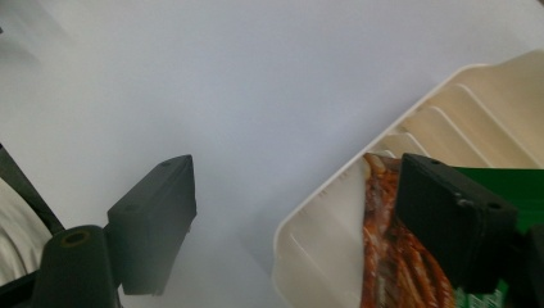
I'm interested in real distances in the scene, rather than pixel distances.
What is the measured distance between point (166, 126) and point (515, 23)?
35.2 cm

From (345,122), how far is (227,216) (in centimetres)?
14.7

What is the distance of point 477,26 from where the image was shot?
0.874 ft

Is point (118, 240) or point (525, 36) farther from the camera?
point (525, 36)

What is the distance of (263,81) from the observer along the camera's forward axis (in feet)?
0.902

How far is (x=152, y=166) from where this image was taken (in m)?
0.279

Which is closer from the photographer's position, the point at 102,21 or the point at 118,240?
the point at 118,240

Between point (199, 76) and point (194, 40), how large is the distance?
37mm

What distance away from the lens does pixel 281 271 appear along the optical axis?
9.79 inches

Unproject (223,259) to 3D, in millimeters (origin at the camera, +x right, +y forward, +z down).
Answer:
(-47, 272, 104)

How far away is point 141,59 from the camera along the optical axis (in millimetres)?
283

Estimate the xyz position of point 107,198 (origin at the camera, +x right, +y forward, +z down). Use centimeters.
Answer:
(-16.6, 28.0, 4.5)

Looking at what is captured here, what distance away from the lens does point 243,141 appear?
274 millimetres

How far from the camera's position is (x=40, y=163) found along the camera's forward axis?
286 mm

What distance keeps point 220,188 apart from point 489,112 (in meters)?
0.253

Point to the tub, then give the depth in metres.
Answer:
(332, 212), 0.265 metres

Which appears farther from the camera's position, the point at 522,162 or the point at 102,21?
the point at 102,21

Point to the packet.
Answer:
[390,270]

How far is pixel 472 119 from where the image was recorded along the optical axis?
0.244m
